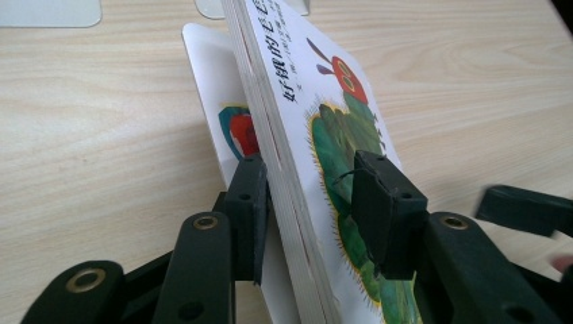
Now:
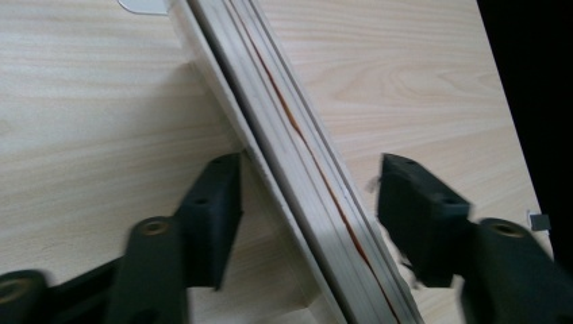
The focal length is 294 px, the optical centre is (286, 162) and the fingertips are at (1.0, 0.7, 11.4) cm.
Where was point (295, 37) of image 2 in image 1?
[351, 26]
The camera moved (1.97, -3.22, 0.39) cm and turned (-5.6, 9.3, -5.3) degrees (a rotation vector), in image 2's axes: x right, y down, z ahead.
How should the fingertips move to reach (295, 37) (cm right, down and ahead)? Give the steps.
In image 1: (351, 26)
Lens distortion: small
Without the rotation = (351, 26) rotated by (5.6, -9.3, 5.3) degrees = (318, -2)
Parallax in y = -2 - 37 = -39 px
Pixels from centre = -2 - 162 = -164 px
Depth = (focal length × move down - pixels from centre × move ahead) / parallax = (294 × (-3.22) - (-164) × 0.39) / (-39) = (-946.68 - (-63.96)) / (-39) = -882.72 / (-39) = 22.6 cm
Right of the camera = (x - centre x) × depth / focal length = (295 - 286) × 22.6 / 294 = 0.7 cm
Down from the camera = (y - centre y) × depth / focal length = (37 - 162) × 22.6 / 294 = -9.6 cm
Offset = (right, down, depth) - fingertips = (0.7, -9.6, 22.6) - (1.0, 0.7, 11.4) = (-0.3, -10.3, 11.2) cm
Between the fingers? no
